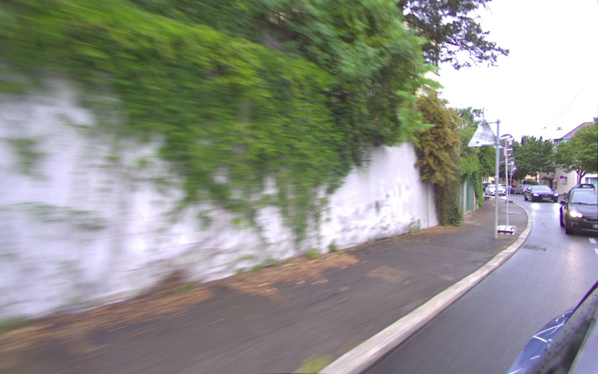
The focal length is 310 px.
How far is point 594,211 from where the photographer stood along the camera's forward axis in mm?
9439

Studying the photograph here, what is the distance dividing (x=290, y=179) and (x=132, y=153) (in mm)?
2506

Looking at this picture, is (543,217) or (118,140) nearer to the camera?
(118,140)

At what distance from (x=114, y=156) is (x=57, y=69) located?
0.92 m

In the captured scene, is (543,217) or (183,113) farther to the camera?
(543,217)

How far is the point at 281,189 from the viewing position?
16.8 ft

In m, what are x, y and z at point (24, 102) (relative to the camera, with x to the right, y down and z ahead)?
(-2.49, -0.72, 2.84)

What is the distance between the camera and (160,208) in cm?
371

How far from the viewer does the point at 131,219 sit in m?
3.50

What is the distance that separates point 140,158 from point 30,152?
3.11 feet

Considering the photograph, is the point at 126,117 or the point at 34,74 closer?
the point at 34,74

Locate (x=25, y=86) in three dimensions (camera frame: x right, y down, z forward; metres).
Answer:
(-2.46, -0.85, 2.82)

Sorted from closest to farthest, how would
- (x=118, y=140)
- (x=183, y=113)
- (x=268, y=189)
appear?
(x=118, y=140) → (x=183, y=113) → (x=268, y=189)

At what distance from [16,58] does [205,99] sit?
181cm

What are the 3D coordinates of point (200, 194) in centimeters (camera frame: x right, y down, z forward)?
(-125, 14, 408)

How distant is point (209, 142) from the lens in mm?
4167

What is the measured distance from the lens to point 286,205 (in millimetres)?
5140

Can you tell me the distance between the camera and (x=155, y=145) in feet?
12.2

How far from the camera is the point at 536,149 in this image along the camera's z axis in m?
50.6

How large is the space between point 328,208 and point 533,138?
198 ft

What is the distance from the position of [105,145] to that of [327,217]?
3874 mm

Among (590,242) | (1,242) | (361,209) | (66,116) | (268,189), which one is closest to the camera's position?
(1,242)

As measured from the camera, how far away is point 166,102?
146 inches
